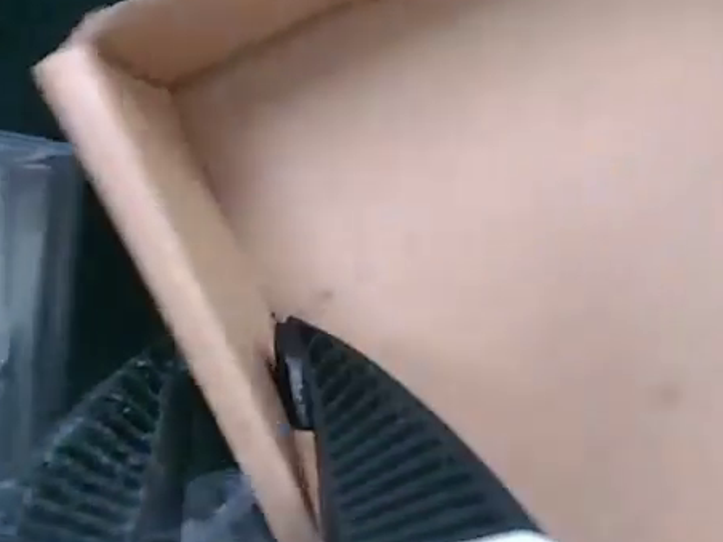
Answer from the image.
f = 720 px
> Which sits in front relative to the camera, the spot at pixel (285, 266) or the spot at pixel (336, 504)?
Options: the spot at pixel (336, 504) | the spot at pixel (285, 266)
the spot at pixel (336, 504)
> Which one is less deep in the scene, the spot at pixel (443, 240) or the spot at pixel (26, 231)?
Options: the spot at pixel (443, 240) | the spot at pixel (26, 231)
the spot at pixel (26, 231)
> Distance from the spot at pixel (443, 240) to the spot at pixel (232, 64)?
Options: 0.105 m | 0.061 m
0.061 m
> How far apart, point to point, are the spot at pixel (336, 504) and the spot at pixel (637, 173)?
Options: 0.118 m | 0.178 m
0.118 m
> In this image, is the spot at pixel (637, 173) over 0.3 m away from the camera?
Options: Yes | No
No
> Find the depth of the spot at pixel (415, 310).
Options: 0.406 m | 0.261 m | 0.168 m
0.168 m
